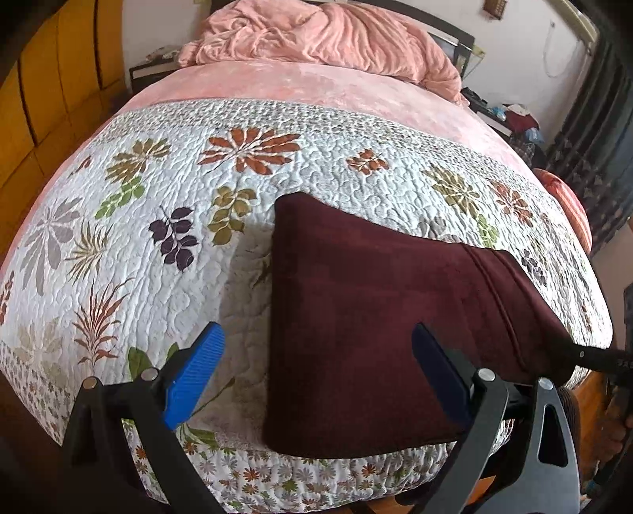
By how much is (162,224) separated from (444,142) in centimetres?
67.0

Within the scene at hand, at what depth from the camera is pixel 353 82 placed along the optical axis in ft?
2.442

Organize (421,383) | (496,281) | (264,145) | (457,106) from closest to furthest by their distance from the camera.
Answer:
(421,383), (496,281), (264,145), (457,106)

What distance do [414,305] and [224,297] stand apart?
0.564ft

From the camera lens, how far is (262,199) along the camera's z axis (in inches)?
11.56

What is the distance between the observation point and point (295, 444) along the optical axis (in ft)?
0.389

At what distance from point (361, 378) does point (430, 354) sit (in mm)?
71

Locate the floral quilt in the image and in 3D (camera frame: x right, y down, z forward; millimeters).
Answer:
[158,221], at (-196, -48, 249)

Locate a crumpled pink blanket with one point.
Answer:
(316, 35)

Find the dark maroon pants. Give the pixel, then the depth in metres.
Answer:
(376,324), 0.172 metres

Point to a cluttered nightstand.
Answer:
(510, 118)

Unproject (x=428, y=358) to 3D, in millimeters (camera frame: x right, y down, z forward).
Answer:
(47, 42, 91)

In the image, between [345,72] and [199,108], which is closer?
[199,108]

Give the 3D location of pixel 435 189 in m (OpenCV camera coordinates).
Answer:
(0.208, -0.125, 0.384)

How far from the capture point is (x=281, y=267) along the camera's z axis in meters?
0.194

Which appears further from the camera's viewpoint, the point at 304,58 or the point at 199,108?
the point at 304,58

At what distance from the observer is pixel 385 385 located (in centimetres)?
14.6

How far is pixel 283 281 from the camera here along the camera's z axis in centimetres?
18.6

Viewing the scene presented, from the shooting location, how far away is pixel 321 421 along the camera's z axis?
0.126 meters

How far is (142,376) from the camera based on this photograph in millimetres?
62

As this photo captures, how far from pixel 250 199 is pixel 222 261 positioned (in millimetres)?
94
